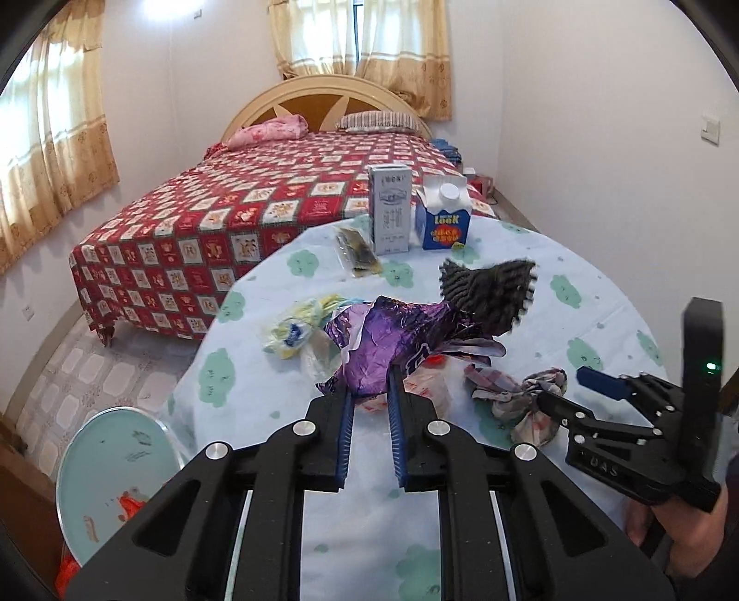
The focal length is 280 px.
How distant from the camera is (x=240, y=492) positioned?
60 millimetres

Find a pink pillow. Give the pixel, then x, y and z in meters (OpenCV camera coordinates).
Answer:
(270, 131), at (-0.744, -1.294, 1.767)

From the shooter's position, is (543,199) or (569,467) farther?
(543,199)

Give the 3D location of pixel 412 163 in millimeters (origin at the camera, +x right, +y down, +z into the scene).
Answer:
(156, -514, 944)

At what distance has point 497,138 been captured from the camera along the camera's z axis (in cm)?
207.1

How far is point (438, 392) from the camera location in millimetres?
196

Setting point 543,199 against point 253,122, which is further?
point 253,122

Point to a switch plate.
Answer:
(709, 131)

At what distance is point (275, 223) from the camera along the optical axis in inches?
23.66

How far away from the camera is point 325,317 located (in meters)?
0.25

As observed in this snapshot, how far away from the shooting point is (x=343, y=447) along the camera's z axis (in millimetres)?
74

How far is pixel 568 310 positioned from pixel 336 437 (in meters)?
0.35

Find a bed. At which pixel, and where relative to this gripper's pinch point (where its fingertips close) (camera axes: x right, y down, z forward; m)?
(259, 203), offset (-0.277, -0.286, 0.515)

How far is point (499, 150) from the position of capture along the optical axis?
7.022 feet

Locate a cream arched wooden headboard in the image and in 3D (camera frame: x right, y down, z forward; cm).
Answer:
(323, 99), at (-40.0, -174.5, 195.3)

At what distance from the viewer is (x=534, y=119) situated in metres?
1.43

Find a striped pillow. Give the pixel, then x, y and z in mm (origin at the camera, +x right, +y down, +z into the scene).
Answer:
(377, 120), at (54, -1363, 1808)

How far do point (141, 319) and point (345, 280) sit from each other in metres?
1.05

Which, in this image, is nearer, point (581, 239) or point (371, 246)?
point (371, 246)

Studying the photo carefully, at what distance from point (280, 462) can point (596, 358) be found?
33.4 centimetres

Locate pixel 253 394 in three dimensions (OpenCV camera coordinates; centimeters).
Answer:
(-10.3, 8.0, 22.9)

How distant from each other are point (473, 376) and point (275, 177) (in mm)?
866

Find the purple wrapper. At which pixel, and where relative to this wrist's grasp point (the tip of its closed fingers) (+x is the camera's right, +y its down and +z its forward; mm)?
[393, 337], offset (11, -19, 3)
